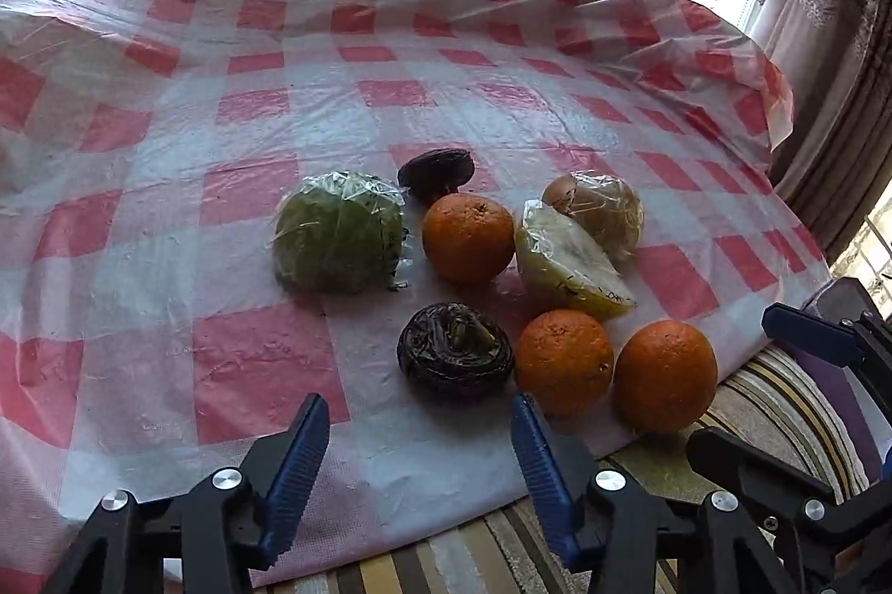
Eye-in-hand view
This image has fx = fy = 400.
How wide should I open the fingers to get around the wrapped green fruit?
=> 0.055 m
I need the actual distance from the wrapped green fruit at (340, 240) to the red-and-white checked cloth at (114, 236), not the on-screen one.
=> 0.136 m
